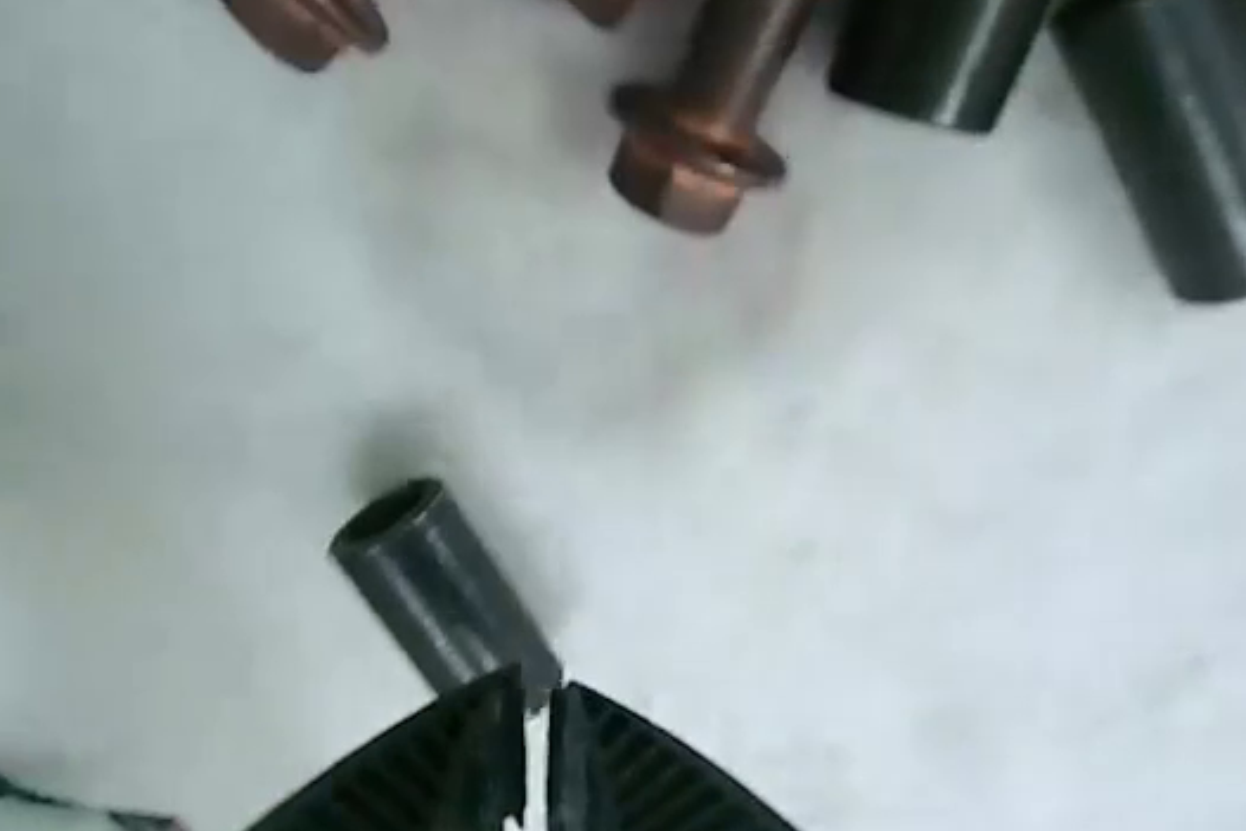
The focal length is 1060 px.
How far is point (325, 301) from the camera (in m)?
0.143
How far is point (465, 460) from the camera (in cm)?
15.4
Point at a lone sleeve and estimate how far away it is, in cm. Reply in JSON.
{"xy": [437, 585], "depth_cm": 14.4}
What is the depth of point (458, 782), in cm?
11.1
